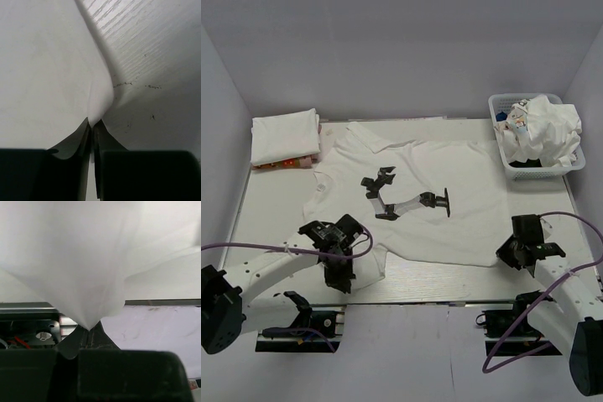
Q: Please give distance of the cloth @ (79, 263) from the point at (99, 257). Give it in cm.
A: About 1.8 cm
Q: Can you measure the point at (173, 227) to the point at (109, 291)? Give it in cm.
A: About 8.0 cm
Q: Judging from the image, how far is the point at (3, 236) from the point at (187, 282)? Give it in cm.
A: About 17.6 cm
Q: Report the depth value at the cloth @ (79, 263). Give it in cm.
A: About 14.3 cm
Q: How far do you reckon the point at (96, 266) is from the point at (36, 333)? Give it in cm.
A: About 13.4 cm
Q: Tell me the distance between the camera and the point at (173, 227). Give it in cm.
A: About 12.4 cm
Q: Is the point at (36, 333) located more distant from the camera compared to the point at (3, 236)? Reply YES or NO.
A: YES
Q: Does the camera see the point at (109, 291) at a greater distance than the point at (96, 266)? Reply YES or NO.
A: YES
